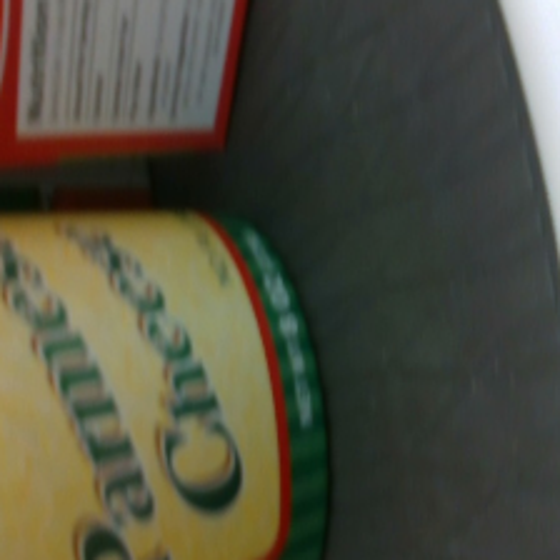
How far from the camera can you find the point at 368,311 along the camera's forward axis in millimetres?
102

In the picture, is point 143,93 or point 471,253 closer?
point 471,253

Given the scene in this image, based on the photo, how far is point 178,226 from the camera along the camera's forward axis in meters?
0.112

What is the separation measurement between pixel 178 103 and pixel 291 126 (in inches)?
0.95

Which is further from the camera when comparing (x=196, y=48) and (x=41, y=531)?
(x=196, y=48)

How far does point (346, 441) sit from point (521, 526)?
32mm

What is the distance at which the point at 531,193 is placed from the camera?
7.9 centimetres

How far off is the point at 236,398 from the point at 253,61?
4.6cm

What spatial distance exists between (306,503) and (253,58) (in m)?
0.057

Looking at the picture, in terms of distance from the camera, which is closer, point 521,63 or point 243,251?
point 521,63

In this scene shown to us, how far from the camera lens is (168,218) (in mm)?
114

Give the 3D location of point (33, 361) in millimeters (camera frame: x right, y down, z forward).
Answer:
(-36, 7, 87)

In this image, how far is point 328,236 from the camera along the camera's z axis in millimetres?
107

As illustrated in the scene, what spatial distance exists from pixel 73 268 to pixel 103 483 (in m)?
0.024

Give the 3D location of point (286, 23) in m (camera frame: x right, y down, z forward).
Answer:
(-0.001, -0.031, 0.112)

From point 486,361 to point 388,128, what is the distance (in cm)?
2.8

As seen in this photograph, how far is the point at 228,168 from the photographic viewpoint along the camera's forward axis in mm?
129

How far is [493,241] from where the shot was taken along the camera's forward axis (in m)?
0.084

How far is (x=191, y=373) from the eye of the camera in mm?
97

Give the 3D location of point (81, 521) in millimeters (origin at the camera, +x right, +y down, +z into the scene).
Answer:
(-28, 22, 84)

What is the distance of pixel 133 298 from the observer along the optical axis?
0.098 metres
